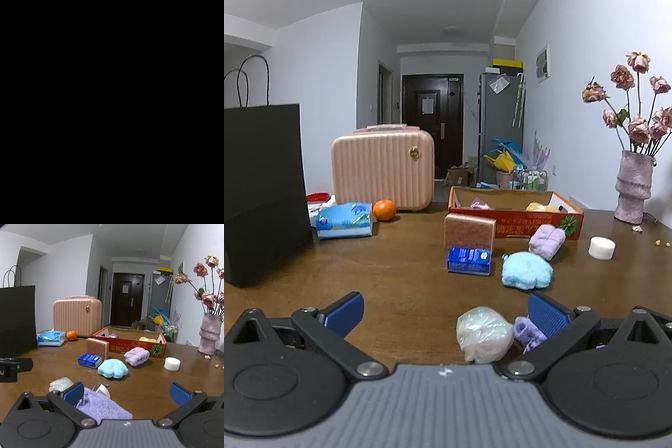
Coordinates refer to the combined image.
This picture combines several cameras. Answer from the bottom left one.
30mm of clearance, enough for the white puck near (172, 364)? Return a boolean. false
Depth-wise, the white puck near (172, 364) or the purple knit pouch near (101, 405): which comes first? purple knit pouch
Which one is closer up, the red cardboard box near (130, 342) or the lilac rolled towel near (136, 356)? lilac rolled towel
